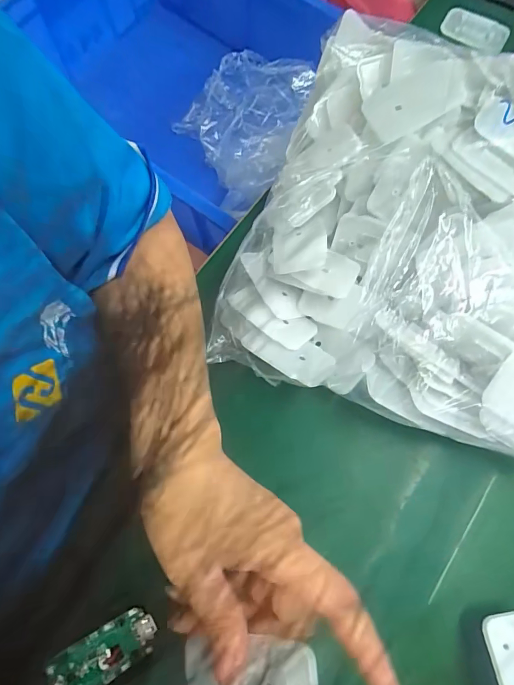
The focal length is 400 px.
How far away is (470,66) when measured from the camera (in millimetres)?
322

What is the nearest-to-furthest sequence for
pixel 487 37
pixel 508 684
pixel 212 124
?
1. pixel 508 684
2. pixel 487 37
3. pixel 212 124

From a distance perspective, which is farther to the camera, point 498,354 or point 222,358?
point 222,358

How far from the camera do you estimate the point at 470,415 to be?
0.26 meters

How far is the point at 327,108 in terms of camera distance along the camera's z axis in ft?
1.12

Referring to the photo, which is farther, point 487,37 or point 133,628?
point 487,37

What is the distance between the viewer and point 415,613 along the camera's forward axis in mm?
267

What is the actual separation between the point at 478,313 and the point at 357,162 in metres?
0.15

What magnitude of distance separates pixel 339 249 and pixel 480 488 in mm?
222

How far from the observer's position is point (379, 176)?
31.3 centimetres

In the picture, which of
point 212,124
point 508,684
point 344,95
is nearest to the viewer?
point 508,684

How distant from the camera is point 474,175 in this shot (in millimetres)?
280

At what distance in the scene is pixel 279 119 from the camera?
0.66 m

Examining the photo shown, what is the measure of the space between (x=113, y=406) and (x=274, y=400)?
0.12m

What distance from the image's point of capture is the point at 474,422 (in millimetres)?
263

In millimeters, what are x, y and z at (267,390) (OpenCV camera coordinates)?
(10, 40, 309)

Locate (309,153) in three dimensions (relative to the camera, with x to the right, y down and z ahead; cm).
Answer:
(4.5, -15.0, 33.7)

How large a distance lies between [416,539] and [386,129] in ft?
1.02

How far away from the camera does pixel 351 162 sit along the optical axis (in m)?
0.31

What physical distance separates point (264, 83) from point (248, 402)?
0.56m

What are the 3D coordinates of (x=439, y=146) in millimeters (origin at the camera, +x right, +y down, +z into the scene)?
(136, -142, 299)

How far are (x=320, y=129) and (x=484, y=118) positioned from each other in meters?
0.12
